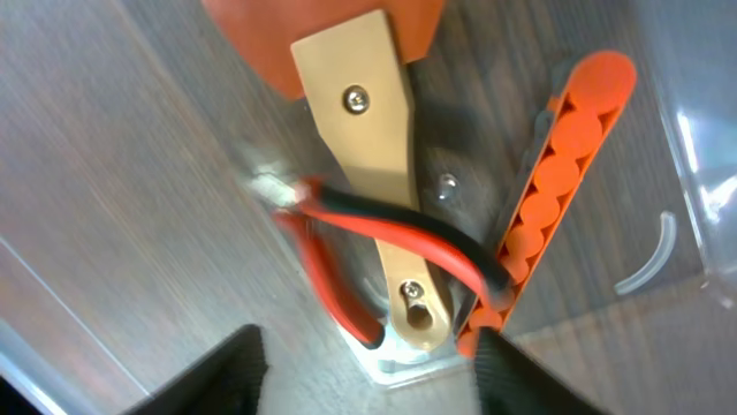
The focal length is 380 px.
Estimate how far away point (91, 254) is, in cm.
19.6
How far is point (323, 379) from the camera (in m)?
0.21
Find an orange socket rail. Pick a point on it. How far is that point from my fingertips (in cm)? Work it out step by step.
Where the fingertips would meet: at (364, 343), depth ≈ 9.5 cm
Orange socket rail: at (590, 104), depth ≈ 11.6 cm
Ahead = object depth − fingertip depth = 11.6 − 9.5 = 2.1 cm
Right of the fingertips ≈ 7.1 cm
Down from the fingertips ≈ -6.7 cm
Total distance = √(ahead² + right² + down²) = √(2.1² + 7.1² + (-6.7)²) = 10.0 cm
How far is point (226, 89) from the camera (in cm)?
15.4
